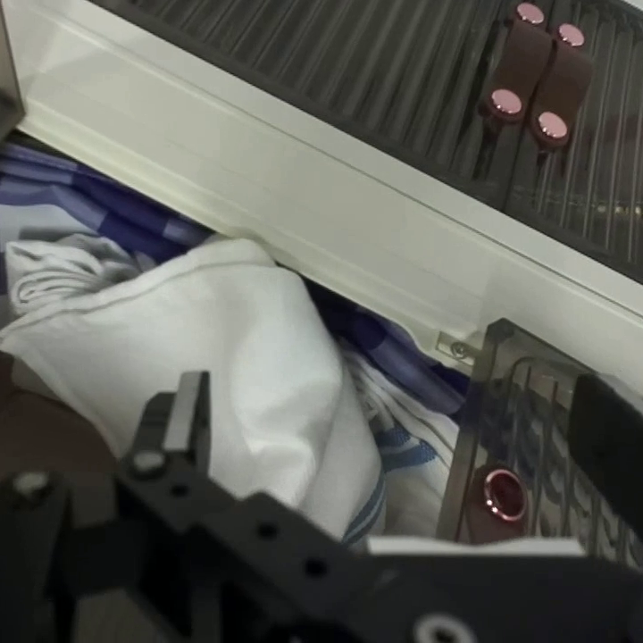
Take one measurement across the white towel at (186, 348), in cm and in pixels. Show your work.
Real size ≈ 15.7 cm
Opposite edges: (11, 282), (363, 415)
Size in pixels = √((363 - 11)² + (415 - 282)²) = 376 px
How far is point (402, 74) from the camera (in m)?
0.30
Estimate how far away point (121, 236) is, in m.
0.27
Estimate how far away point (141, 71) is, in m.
0.26
